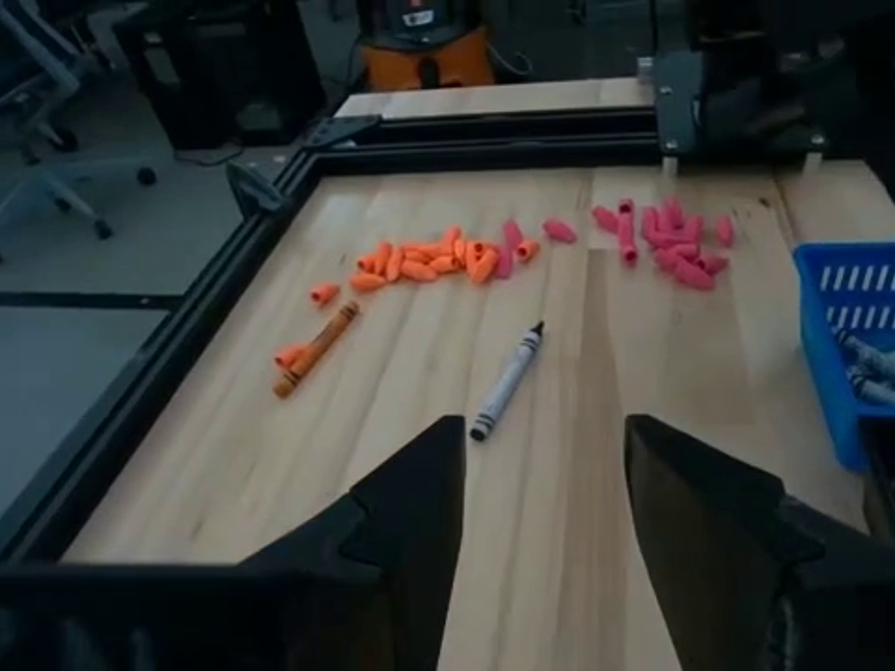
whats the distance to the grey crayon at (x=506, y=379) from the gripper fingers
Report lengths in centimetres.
23.0 centimetres
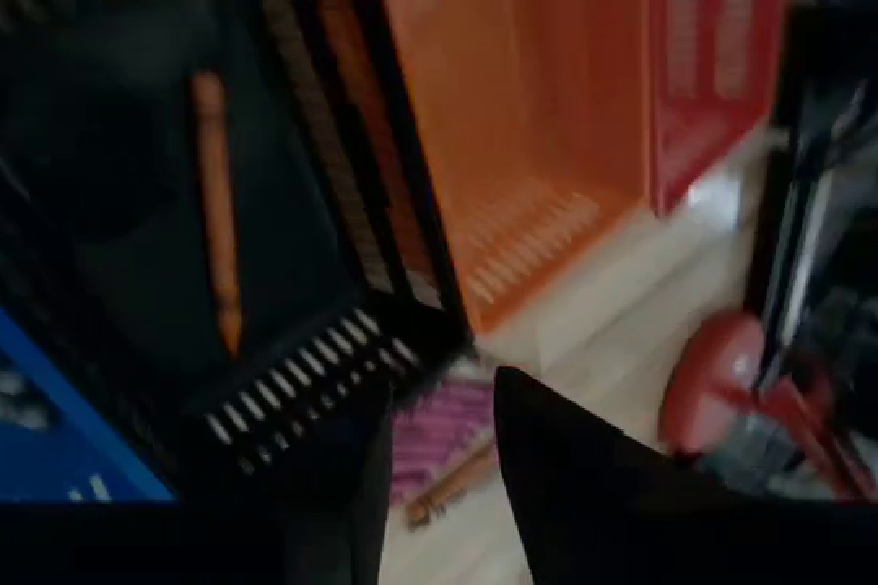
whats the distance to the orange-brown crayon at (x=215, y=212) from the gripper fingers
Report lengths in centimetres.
10.2 centimetres
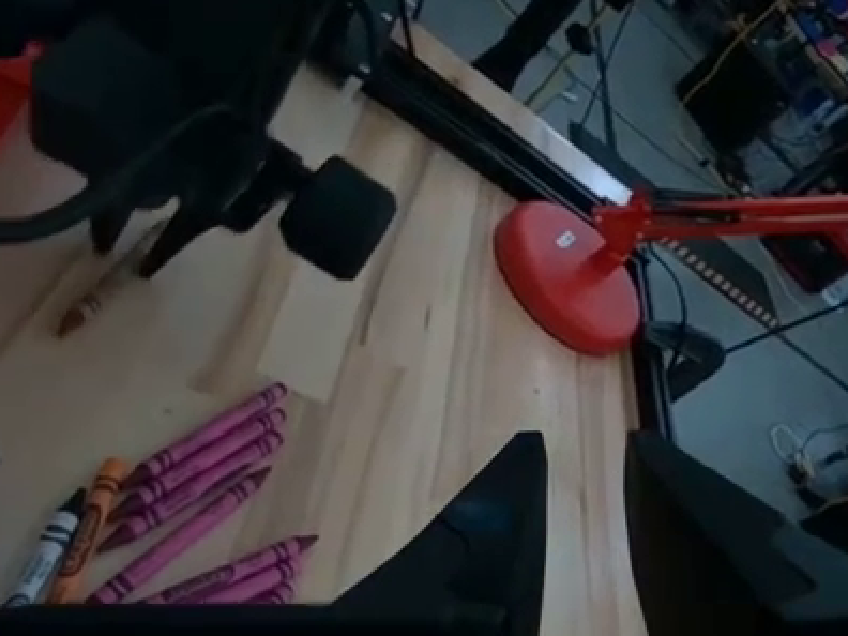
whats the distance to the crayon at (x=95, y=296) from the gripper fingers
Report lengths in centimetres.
28.9 centimetres
